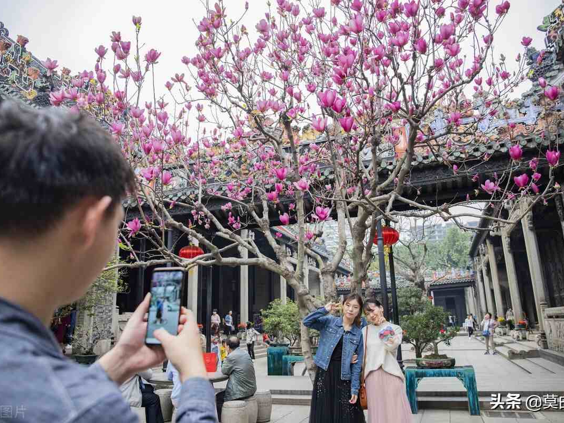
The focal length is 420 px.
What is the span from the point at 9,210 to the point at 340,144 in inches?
195

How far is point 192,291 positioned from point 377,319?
13.2 m

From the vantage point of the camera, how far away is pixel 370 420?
4.19m

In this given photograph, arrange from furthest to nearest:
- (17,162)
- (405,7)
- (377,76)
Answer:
1. (377,76)
2. (405,7)
3. (17,162)

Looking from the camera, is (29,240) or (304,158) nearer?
(29,240)

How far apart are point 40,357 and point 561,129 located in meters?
8.95

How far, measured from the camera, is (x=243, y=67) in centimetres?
535

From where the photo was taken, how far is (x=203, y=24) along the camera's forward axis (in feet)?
15.7

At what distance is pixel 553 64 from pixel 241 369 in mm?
9796

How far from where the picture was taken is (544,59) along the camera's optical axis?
9.85m

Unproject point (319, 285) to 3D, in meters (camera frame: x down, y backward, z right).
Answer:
(5.69, -32.13, 2.86)

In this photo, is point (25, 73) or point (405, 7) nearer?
point (405, 7)

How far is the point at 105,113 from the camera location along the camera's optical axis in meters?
5.11

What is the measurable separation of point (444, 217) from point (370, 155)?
5.04 meters

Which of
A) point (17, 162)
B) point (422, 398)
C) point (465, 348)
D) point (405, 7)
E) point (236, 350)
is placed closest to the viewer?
point (17, 162)

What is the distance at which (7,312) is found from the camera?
608 mm

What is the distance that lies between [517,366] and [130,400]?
10.4 m

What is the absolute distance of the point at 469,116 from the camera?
669cm

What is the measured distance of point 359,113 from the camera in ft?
16.5

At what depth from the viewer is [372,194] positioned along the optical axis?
409 centimetres

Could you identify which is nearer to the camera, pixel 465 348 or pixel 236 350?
pixel 236 350

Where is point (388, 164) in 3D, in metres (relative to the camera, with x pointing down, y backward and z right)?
(-0.92, -8.09, 2.08)

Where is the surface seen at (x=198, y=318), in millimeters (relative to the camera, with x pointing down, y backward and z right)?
(4606, -18072, -3609)
